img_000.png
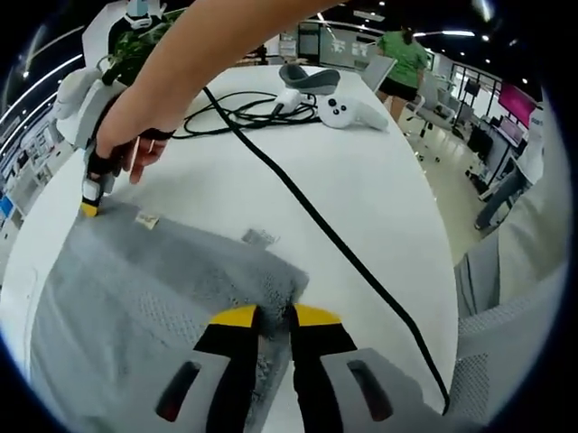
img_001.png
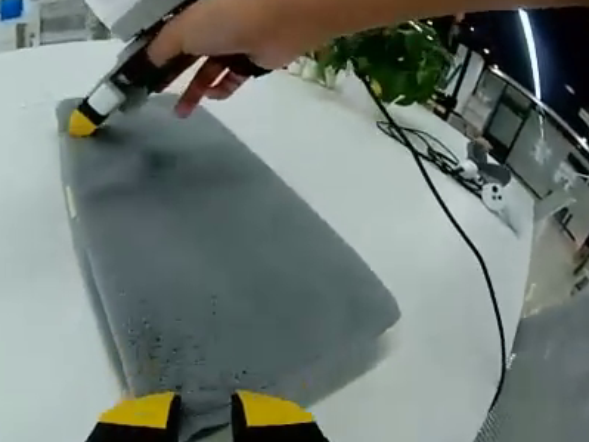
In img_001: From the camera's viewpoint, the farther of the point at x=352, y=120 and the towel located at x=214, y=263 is the point at x=352, y=120.
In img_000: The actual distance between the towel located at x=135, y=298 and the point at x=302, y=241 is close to 15.9 cm.
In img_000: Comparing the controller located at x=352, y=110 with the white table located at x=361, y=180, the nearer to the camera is the white table.
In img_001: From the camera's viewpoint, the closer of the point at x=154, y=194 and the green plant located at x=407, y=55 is the point at x=154, y=194.
